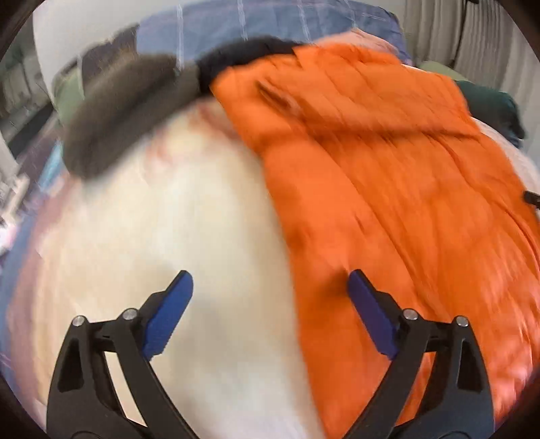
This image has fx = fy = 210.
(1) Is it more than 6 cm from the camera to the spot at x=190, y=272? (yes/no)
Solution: yes
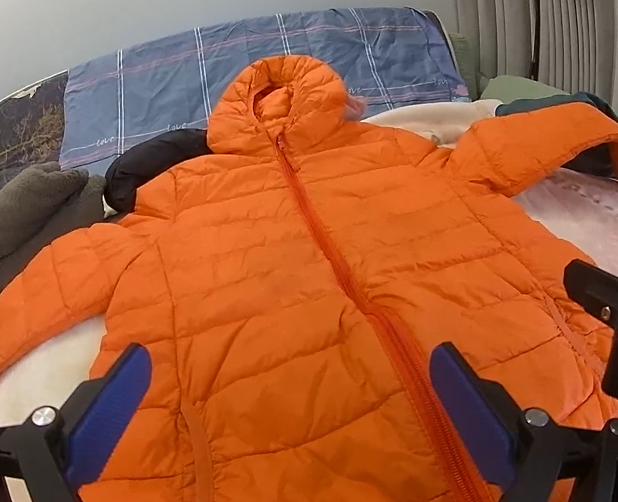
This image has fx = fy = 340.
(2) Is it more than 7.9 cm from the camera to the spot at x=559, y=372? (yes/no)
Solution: yes
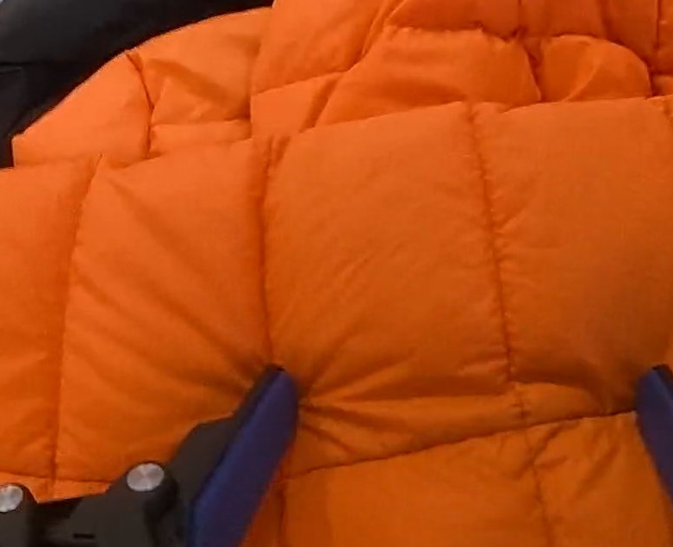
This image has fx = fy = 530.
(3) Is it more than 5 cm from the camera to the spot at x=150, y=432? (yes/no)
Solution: yes
